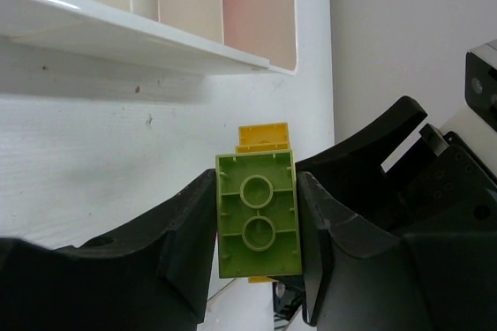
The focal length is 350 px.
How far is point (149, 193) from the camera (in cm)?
27.6
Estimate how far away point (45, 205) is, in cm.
20.2
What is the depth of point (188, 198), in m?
0.108
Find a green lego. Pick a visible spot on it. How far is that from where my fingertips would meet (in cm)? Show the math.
Where the fingertips would meet: pixel (263, 177), depth ≈ 14.9 cm
Green lego: pixel (256, 192), depth ≈ 13.6 cm
Forward = object depth - fingertip depth = 13.6 - 14.9 = -1.3 cm
Right of the fingertips ≈ -0.2 cm
Down from the fingertips ≈ 0.5 cm
Total distance = sqrt(forward^2 + right^2 + down^2) = sqrt((-1.3)^2 + (-0.2)^2 + 0.5^2) = 1.4 cm
